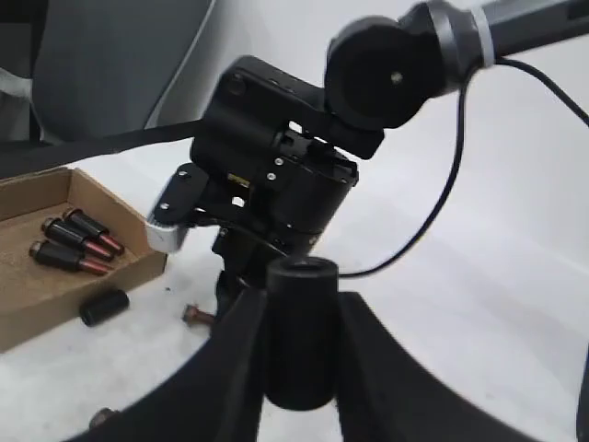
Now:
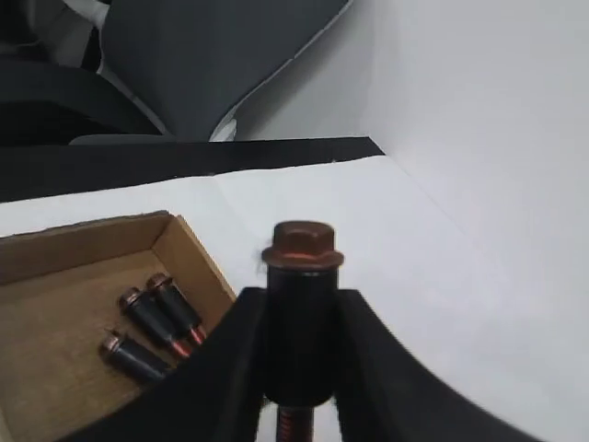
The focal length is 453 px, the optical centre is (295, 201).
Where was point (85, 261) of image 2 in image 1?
[13, 212]
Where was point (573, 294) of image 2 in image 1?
[450, 170]
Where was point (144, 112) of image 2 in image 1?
hidden
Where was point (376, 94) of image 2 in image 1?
hidden
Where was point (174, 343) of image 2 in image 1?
[86, 243]
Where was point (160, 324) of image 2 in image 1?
[73, 233]
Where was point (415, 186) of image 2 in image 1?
hidden
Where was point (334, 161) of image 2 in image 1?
hidden
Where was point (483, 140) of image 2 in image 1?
hidden
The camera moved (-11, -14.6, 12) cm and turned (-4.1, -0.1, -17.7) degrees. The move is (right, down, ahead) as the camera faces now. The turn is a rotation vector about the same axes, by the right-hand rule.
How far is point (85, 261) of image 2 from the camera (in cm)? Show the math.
Same point in image 1: (13, 212)
Lens distortion: small
With the camera's turn undone = (13, 212) rotated by (4.1, 0.1, 17.7) degrees = (27, 93)
Shift in y = 93 - 261 = -168 px
Pixels from centre = 93 - 201 = -108 px
Depth = (focal length * move down - pixels from centre * move ahead) / shift = (453 * (-14.6) - (-108) * 12) / (-168) = (-6613.8 - (-1296)) / (-168) = -5317.8 / (-168) = 31.7 cm
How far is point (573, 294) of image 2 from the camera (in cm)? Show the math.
Same point in image 1: (450, 170)
Lens distortion: small
With the camera's turn undone = (450, 170) rotated by (4.1, 0.1, 17.7) degrees = (459, 187)
Shift in x = 459 - 573 = -114 px
Pixels from centre = 459 - 295 = 164 px
Depth = (focal length * move right - pixels from centre * move ahead) / shift = (453 * (-11) - 164 * 12) / (-114) = (-4983 - 1968) / (-114) = -6951 / (-114) = 61.0 cm
